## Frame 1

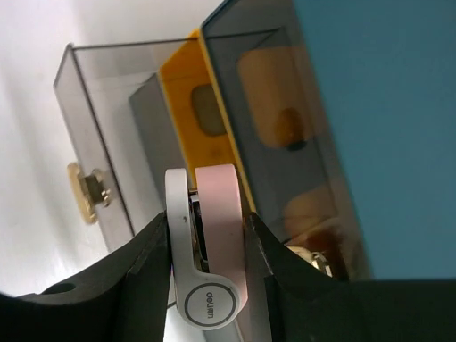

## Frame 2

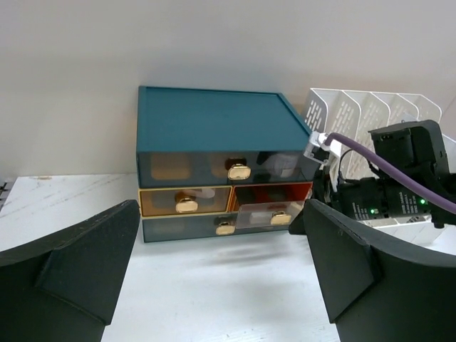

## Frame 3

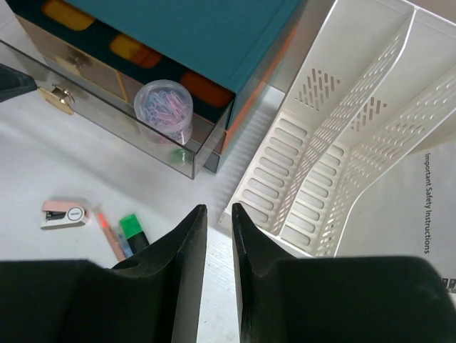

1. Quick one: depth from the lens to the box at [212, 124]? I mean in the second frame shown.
508 mm
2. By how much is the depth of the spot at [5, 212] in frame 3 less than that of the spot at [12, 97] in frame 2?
103 mm
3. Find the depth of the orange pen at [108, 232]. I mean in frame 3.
430 mm
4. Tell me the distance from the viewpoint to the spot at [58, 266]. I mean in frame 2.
82 mm
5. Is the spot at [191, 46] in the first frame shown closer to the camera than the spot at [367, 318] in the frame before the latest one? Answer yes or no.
no
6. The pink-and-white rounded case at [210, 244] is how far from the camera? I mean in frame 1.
132 mm
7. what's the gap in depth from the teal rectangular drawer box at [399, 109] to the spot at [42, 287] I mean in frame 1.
85 mm
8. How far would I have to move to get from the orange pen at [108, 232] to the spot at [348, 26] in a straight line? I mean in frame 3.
438 mm
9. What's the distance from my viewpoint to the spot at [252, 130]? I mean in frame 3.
535 mm
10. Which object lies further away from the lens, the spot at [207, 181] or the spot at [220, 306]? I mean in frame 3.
the spot at [207, 181]
